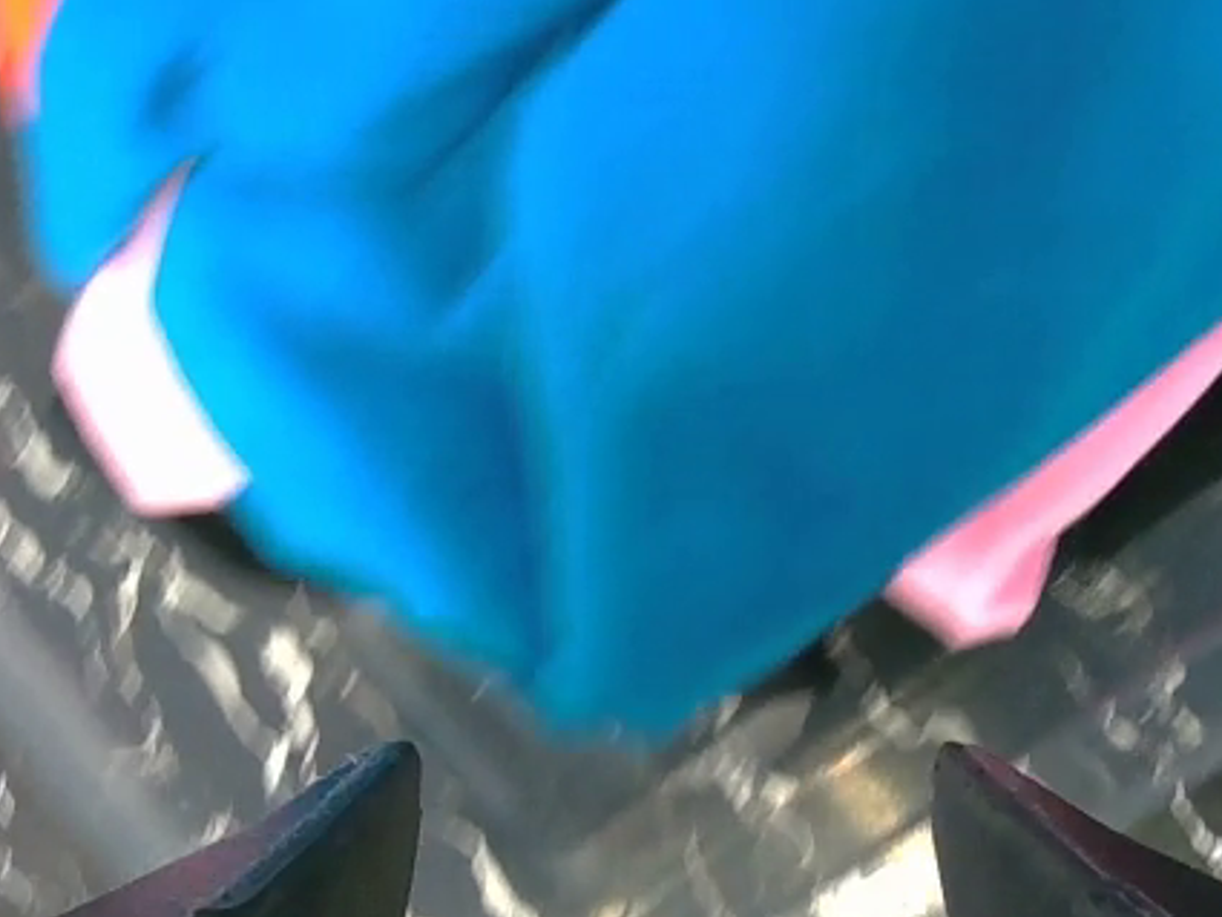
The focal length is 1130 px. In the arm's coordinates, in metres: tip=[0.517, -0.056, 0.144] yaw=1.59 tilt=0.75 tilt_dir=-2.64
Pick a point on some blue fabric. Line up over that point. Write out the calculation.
Blue fabric: pixel (631, 277)
Going straight down, the gripper lands at: (897, 599)
Error right in the picture ≈ -0.016 m
Error up in the picture ≈ 0.065 m
Picture right, in the arm's axes = (cos(yaw), sin(yaw)) = (cos(1.59), sin(1.59)) = (-0.019, 1.000)
Picture up, in the arm's axes = (-sin(yaw), cos(yaw)) = (-1.000, -0.019)
Move = error right × picture right + error up × picture up = -0.016 × (-0.019, 1.000) + 0.065 × (-1.000, -0.019) = (-0.065, -0.017) m
Goal = tip + move = (0.517, -0.056) + (-0.065, -0.017) = (0.452, -0.073) m
Distance to move = √((-0.065)² + (-0.017)²) = 0.067 m
Lined up to begin with (within 0.02 m)? 0.067 ≥ 0.02, so no
